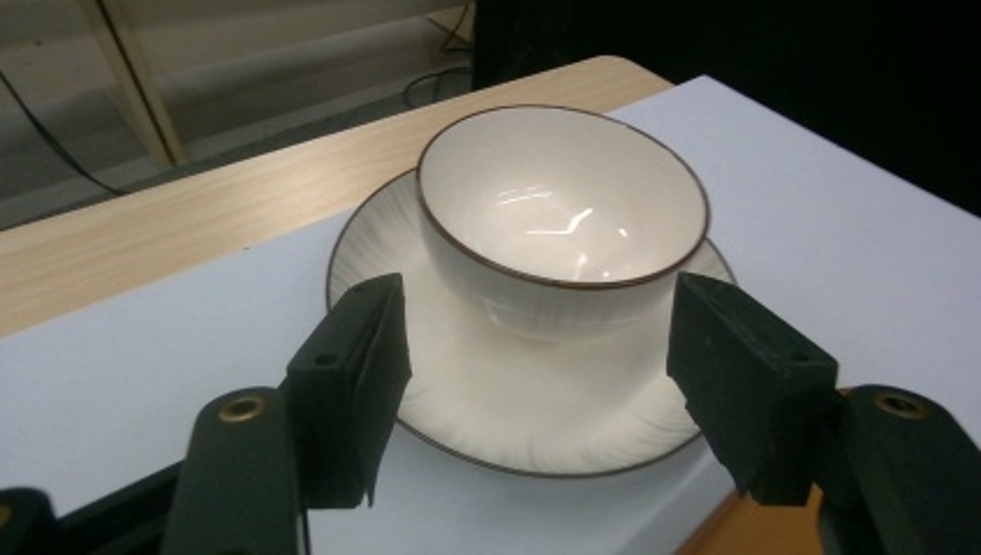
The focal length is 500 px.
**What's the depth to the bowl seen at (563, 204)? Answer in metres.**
Approximately 0.243 m.

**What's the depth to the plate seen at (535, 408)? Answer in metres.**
Approximately 0.203 m.

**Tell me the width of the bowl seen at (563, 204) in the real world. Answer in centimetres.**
Approximately 10.8 cm.

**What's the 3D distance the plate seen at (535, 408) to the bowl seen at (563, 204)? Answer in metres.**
Approximately 0.098 m.

